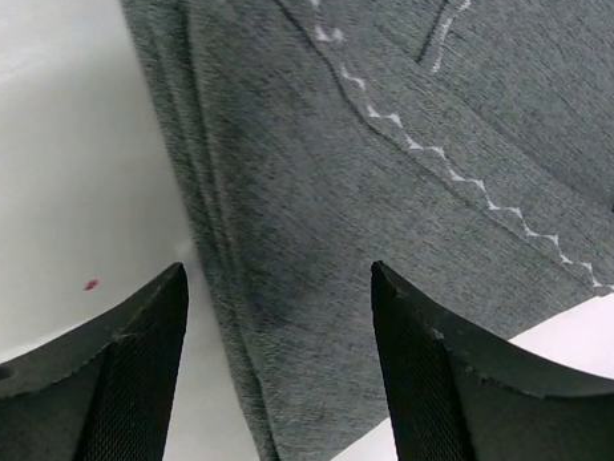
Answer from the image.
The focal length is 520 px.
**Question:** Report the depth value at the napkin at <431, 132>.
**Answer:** 16.9 centimetres

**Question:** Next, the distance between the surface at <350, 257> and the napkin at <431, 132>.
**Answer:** 4.9 centimetres

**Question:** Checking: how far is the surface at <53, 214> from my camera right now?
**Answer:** 12.7 centimetres

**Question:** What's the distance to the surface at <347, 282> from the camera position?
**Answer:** 16.4 centimetres

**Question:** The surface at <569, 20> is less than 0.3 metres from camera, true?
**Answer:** Yes

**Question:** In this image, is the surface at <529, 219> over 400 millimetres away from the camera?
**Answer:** No

